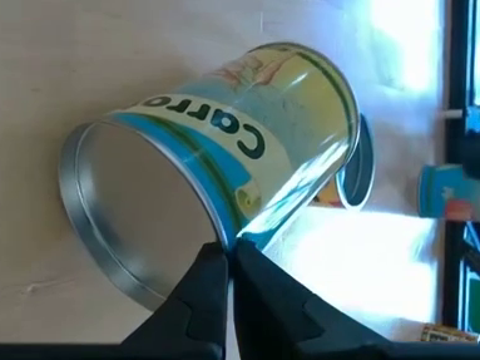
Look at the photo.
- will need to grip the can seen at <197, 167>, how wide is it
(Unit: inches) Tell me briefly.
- 2.1 in
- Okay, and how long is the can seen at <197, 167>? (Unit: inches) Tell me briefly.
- Maybe 4.5 in.
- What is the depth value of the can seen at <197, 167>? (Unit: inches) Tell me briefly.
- 4.0 in.
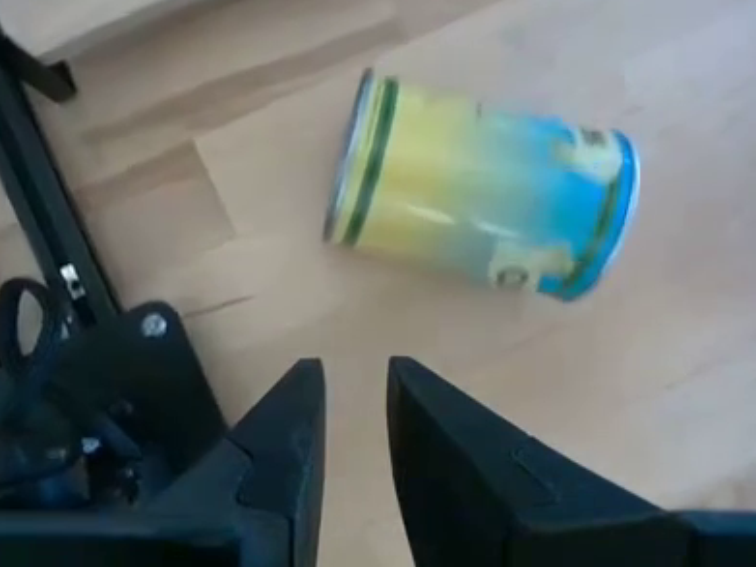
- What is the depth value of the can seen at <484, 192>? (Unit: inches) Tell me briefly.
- 8.4 in.
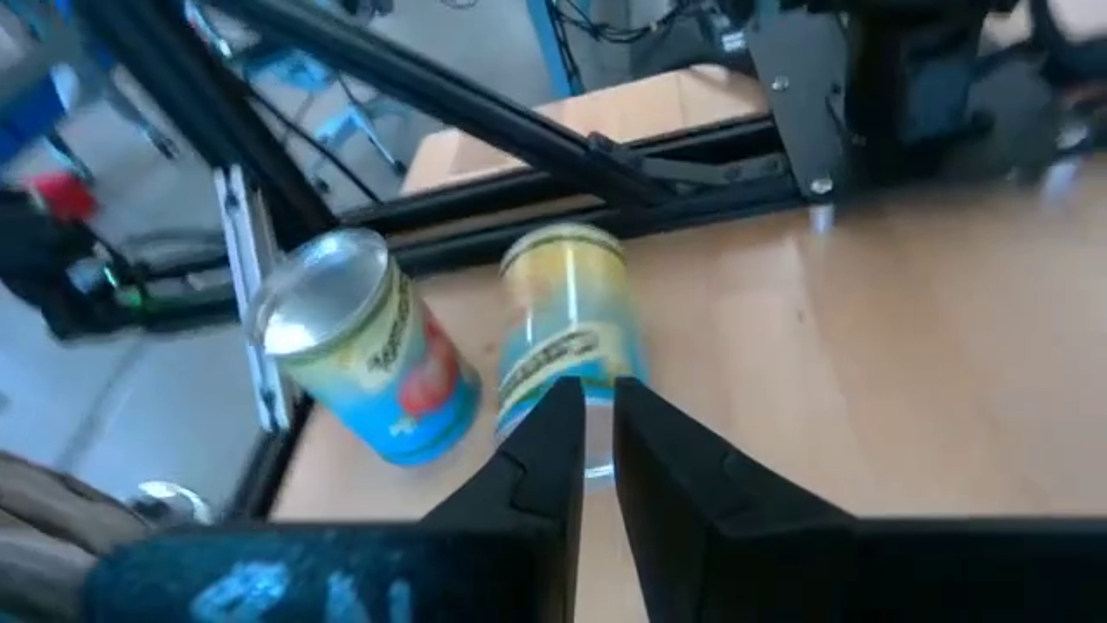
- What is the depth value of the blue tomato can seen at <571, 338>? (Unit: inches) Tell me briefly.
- 8.4 in.
